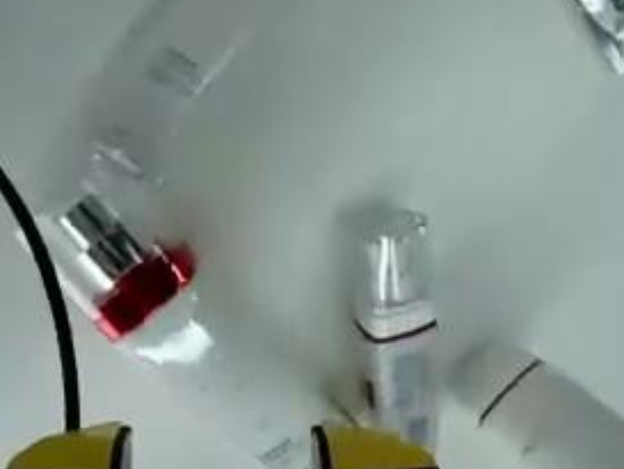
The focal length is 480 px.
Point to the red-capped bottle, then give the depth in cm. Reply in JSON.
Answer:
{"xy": [138, 291], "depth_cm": 13.6}

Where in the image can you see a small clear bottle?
[392, 307]

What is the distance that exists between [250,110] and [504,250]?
0.127m

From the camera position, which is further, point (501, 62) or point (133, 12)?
point (501, 62)

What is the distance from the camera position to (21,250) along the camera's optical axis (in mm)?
155

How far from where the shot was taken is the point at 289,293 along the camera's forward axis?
185 millimetres

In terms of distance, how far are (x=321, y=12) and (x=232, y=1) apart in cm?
4.2

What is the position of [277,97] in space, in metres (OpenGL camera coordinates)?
(-0.011, 0.049, -0.167)

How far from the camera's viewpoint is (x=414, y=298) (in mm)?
171

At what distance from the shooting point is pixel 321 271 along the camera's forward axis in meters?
0.186

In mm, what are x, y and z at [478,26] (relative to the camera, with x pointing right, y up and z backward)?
(72, 84, -180)

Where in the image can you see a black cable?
[10, 191]

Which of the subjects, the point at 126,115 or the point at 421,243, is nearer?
the point at 126,115

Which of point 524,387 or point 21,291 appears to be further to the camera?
point 524,387

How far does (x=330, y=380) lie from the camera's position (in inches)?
7.88

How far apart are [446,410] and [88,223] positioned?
0.184 metres

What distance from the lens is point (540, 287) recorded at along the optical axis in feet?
0.717

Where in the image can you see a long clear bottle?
(213,21)

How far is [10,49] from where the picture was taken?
13.8cm

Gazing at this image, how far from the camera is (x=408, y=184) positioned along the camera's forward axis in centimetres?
18.7

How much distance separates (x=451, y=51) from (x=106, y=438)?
0.177 m
